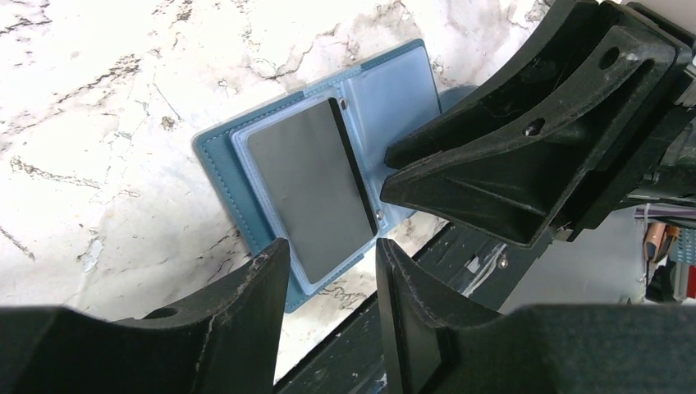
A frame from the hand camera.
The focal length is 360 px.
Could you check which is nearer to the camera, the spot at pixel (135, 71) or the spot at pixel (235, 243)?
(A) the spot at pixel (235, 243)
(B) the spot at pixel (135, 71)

(B)

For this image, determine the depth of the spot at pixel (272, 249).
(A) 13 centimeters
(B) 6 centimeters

(A)

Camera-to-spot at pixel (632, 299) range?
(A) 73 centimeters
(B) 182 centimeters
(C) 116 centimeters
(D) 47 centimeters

(A)

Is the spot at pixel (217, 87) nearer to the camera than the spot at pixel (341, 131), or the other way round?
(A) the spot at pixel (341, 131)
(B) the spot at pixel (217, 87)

(B)

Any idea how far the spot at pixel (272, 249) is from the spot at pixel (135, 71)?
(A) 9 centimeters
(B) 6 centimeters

(A)

